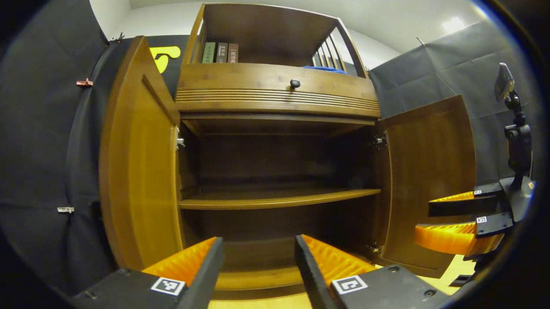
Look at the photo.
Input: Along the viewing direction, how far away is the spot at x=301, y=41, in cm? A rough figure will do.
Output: 79 cm, roughly.
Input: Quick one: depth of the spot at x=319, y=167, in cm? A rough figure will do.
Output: Roughly 77 cm.
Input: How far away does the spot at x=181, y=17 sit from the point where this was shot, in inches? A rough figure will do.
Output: It's roughly 39 in from the lens.
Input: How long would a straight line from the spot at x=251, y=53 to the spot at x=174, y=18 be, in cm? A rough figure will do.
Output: ~94 cm
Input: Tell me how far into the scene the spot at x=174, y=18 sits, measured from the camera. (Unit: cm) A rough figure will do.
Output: Approximately 97 cm.
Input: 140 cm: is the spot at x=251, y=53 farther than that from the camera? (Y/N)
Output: N
